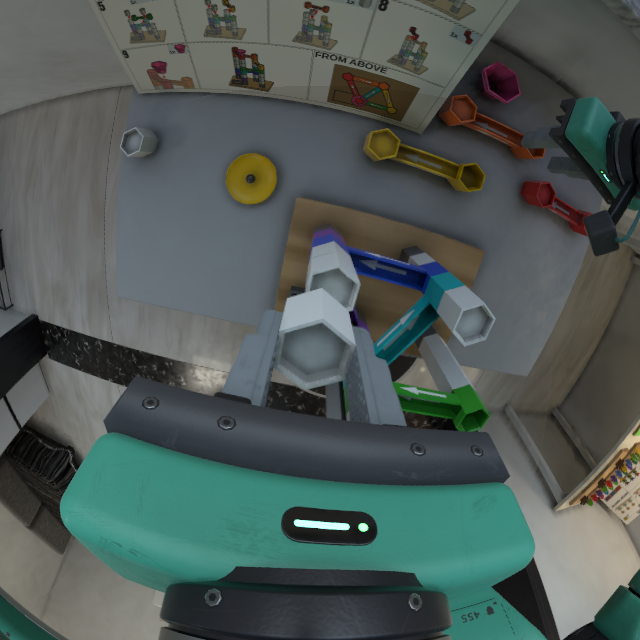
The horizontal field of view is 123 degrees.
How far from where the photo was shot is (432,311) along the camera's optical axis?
1.002ft

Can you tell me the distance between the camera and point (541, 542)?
0.758m

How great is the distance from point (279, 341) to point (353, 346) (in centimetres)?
3.5

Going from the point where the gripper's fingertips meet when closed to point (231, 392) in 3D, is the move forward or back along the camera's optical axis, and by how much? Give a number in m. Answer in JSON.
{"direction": "back", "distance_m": 0.070}

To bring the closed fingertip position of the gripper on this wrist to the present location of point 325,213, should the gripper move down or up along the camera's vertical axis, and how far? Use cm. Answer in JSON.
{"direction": "up", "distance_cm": 14.9}

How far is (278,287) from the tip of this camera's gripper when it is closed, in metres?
0.276

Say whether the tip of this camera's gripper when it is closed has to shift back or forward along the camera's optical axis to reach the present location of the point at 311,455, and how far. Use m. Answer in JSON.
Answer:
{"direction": "back", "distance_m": 0.100}

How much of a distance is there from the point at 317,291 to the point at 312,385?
5.2 cm

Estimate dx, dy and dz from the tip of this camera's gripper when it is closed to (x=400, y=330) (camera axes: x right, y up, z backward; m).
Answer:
(0.085, -0.003, -0.133)

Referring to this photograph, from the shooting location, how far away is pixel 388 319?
0.450 meters

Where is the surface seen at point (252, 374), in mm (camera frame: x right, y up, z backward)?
(-24, -20, -105)

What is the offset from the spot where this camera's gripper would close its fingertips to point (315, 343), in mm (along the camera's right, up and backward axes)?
(1, -4, 13)

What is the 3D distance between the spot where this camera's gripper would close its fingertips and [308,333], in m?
0.016

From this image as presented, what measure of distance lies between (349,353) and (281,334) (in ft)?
0.112

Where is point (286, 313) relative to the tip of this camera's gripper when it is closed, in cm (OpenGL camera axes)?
(-1.4, 1.1, 1.1)

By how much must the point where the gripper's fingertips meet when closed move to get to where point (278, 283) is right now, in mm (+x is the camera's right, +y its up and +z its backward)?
(-59, 63, -280)

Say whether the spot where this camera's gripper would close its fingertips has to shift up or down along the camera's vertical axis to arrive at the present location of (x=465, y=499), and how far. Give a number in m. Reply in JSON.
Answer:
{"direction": "down", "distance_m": 0.036}

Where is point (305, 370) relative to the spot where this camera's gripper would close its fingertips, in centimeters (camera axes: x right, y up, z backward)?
(-0.5, -1.9, 0.6)

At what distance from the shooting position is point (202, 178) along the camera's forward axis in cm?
37.1

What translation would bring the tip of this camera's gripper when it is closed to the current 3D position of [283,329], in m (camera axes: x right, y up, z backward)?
(-0.014, 0.004, 0.026)
